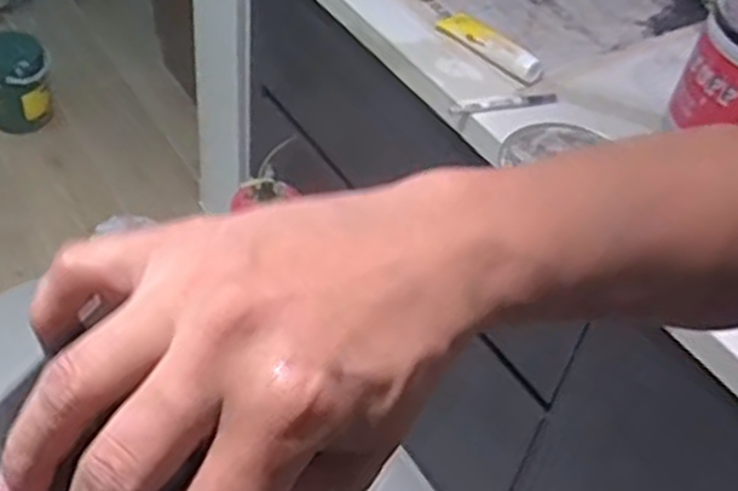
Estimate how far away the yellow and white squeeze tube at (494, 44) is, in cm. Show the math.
Edges: (443, 16), (540, 76)
Physical span ≈ 14.9 cm
Span in pixels = √((540 − 443)² + (76 − 16)²) = 114 px
Focal length ≈ 870 px
Distance = focal length × physical span / span in pixels = 870 × 14.9 / 114 = 113.7 cm
